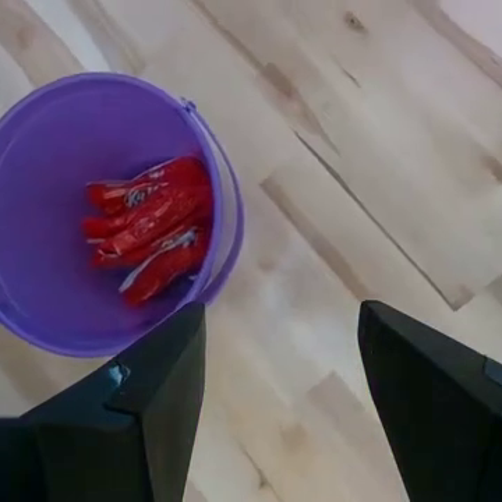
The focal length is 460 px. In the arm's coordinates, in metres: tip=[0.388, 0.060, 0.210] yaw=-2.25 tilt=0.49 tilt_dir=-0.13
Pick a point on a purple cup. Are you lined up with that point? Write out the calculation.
Purple cup: pixel (94, 209)
Going straight down, the gripper lands at: (349, 290)
Gap right in the picture ~ -0.176 m
Gap up in the picture ~ 0.057 m
Picture right, in the arm's axes = (cos(yaw), sin(yaw)) = (cos(-2.25), sin(-2.25)) = (-0.628, -0.778)
Picture up, in the arm's axes = (-sin(yaw), cos(yaw)) = (0.778, -0.628)
Move = gap right * picture right + gap up * picture up = -0.176 * (-0.628, -0.778) + 0.057 * (0.778, -0.628) = (0.155, 0.101) m
New position = tip + move = (0.388, 0.060) + (0.155, 0.101) = (0.543, 0.161) m
Length of the move = sqrt(0.155**2 + 0.101**2) = 0.185 m
Lined up (within 0.02 m)? 0.185 >= 0.02, so no
